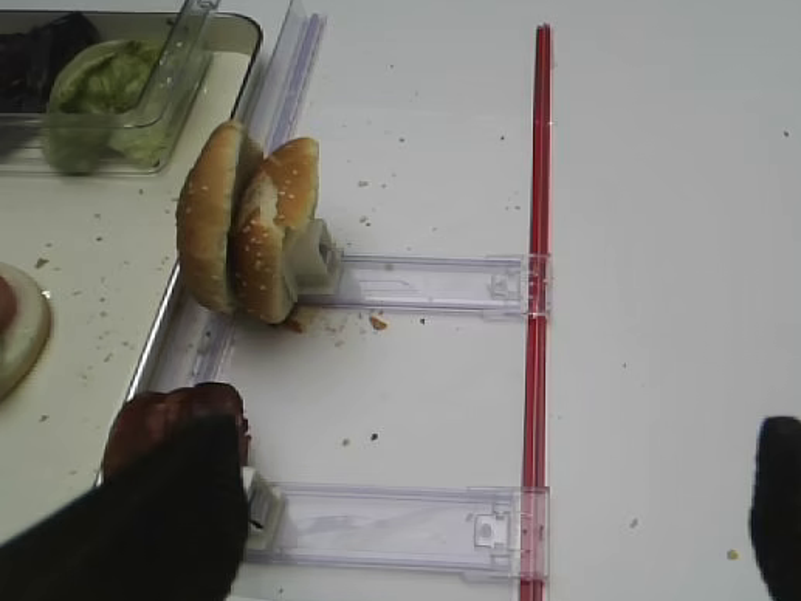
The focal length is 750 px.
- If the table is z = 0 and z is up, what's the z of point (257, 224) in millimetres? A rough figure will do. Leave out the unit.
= 79
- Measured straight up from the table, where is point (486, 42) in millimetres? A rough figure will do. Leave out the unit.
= 0
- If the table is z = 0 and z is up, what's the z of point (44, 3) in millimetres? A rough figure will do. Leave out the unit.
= 34
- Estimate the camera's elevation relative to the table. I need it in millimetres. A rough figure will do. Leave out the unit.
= 337
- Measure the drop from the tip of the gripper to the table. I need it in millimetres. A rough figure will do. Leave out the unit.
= 221
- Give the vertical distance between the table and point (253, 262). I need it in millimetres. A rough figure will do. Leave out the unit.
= 67
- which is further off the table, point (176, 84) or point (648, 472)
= point (176, 84)
